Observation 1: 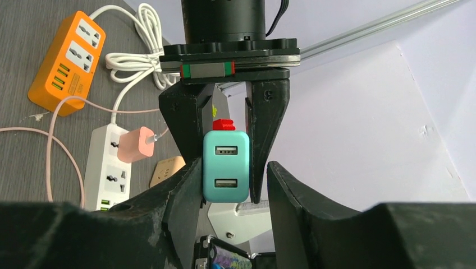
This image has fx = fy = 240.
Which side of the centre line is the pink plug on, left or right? left
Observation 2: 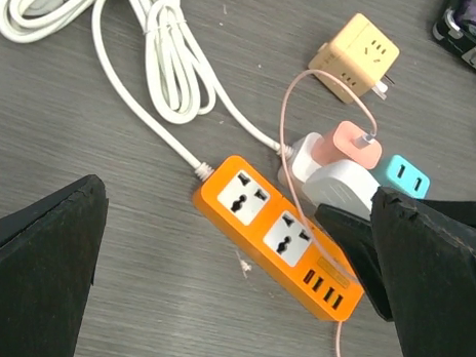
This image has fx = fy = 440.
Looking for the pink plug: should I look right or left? right
